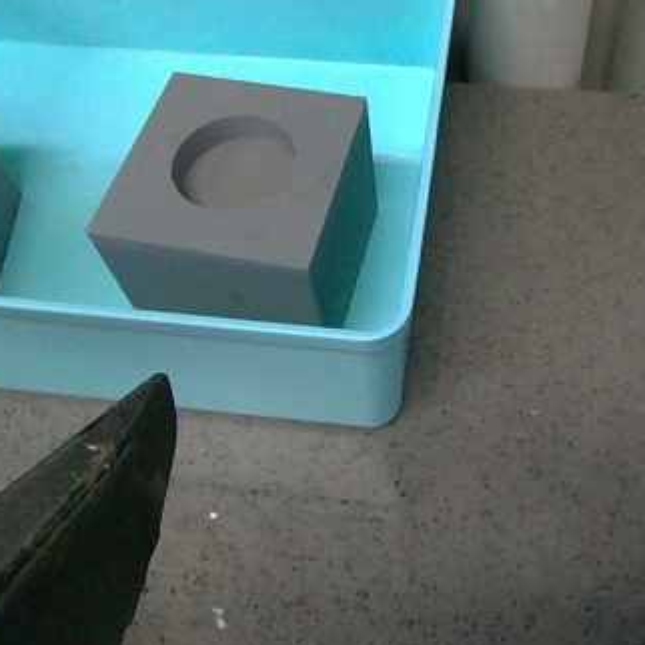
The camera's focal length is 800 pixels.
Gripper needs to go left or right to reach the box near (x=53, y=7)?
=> left
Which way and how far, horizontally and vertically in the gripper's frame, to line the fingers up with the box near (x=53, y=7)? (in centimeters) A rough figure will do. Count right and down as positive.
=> -22, 5
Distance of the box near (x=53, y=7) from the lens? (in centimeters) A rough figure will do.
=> 46
